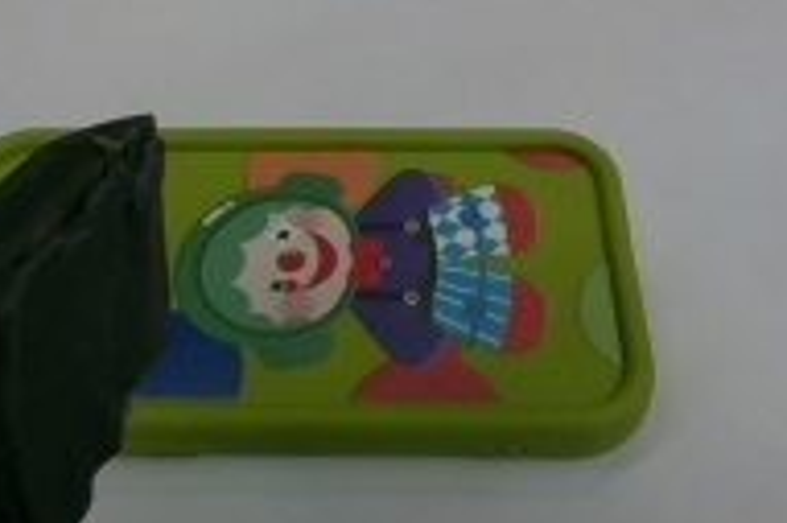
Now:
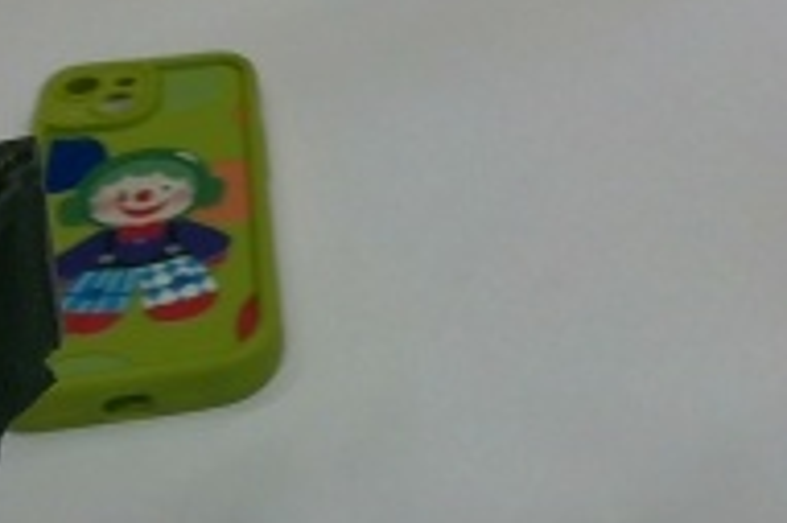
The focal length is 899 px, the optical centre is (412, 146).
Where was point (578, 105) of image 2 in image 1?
[679, 266]
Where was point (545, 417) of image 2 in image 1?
out of view
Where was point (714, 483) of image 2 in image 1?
out of view
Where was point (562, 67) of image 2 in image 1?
[650, 179]
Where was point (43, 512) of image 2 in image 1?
out of view
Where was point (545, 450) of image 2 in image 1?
out of view
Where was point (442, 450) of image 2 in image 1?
out of view
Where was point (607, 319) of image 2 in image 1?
out of view
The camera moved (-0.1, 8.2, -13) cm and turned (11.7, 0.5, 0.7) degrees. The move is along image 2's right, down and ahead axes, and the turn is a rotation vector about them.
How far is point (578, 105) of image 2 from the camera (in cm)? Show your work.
In image 1: (679, 266)
Lens distortion: small
With the camera's turn undone = (679, 266) rotated by (-11.7, -0.5, -0.7) degrees = (686, 457)
Parallax in y = 457 − 105 = 352 px
Pixels from centre = 457 − 146 = 311 px
Depth = (focal length × move down − pixels from centre × move ahead) ÷ parallax = (899 × 8.2 − 311 × (-13)) ÷ 352 = (7371.8 − (-4043)) ÷ 352 = 11414.8 ÷ 352 = 32.4 cm
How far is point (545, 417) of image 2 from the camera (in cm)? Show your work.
In image 1: out of view, so can't triangulate
Depth ≈ 21.6 cm
